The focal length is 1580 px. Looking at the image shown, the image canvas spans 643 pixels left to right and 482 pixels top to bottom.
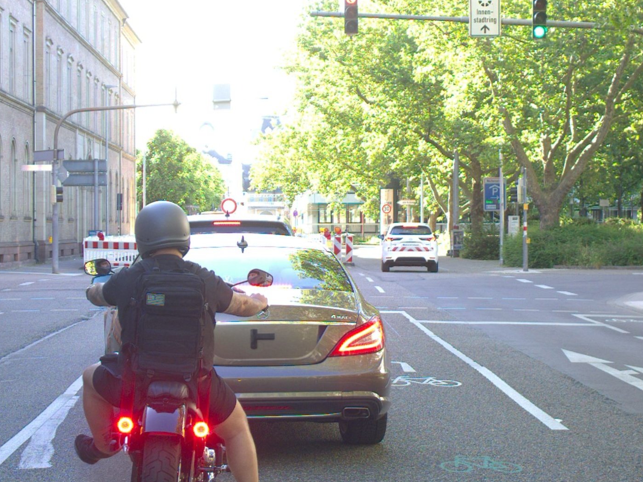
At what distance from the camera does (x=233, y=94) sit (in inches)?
2043

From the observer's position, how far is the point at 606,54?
5757 cm

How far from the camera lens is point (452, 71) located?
60.1m

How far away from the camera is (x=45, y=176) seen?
59.8m

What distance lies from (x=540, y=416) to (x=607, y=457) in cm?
226

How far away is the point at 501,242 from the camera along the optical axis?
7175 centimetres

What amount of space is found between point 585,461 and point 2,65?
4294 centimetres

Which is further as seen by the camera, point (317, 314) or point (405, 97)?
point (405, 97)

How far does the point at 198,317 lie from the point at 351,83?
69917 mm

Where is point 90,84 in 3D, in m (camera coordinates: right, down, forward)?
(-10.37, -7.00, 70.95)

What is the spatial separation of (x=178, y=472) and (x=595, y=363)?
11.9 metres

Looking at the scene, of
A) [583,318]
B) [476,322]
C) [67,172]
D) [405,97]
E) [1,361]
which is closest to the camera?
[1,361]

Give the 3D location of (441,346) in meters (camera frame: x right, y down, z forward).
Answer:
(1.51, 1.31, 19.89)

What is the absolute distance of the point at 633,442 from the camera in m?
11.3

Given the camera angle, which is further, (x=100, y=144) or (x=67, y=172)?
(x=100, y=144)

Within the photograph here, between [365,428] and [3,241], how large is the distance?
41736mm

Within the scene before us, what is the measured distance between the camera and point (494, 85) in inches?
2188

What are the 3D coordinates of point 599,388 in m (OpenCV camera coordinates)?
(2.65, 1.40, 15.19)

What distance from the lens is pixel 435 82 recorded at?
69282 mm

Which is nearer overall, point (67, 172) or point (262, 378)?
point (262, 378)

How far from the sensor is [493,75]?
55198mm

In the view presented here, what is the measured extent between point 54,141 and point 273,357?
51907 mm

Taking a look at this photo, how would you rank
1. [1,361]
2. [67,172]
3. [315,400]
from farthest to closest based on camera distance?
[67,172] > [1,361] > [315,400]
